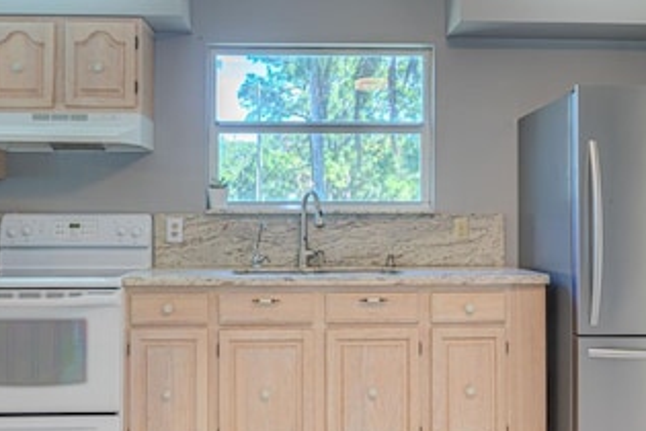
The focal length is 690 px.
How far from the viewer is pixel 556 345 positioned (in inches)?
119

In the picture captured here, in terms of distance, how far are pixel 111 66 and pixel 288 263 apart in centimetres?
127

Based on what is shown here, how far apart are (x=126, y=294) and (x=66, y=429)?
0.59m

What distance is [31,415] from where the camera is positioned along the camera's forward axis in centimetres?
282

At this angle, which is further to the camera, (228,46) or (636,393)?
(228,46)

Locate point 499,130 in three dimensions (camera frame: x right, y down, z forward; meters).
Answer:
(0.92, -0.44, 3.58)

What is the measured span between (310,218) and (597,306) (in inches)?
56.1

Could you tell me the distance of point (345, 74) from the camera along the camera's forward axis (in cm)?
361

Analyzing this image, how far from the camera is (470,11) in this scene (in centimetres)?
324

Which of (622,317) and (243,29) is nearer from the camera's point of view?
(622,317)

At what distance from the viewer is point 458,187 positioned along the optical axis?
3568 millimetres

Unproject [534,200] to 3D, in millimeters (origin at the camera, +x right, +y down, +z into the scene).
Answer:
(1013, -75, 3308)

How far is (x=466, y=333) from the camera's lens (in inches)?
117

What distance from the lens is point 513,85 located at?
11.8 feet

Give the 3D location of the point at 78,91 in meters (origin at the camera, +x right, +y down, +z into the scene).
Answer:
(-1.12, -0.57, 3.15)

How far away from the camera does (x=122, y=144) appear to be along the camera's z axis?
3237 millimetres

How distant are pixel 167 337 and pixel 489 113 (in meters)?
1.96

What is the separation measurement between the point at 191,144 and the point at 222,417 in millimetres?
1381

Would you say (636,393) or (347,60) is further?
(347,60)

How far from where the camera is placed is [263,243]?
11.5 ft

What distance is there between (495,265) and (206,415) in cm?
162
